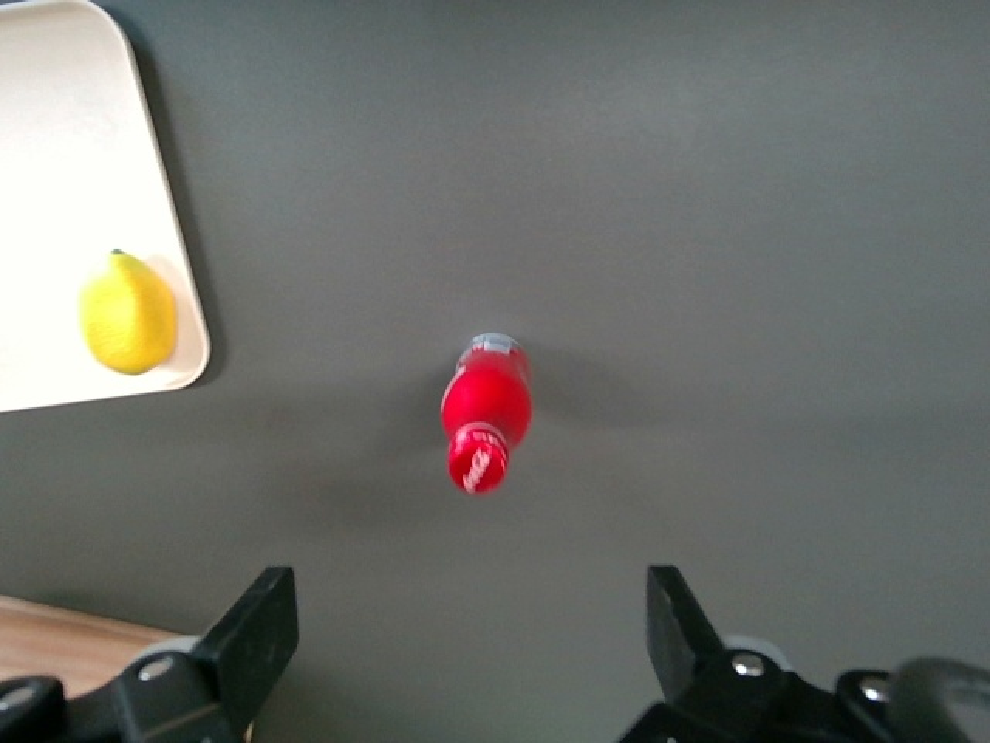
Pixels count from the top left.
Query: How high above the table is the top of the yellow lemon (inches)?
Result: 1.6
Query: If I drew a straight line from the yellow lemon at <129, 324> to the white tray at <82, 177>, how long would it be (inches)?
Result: 4.3
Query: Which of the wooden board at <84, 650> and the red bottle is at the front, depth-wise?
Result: red bottle
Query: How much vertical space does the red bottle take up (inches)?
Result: 6.8
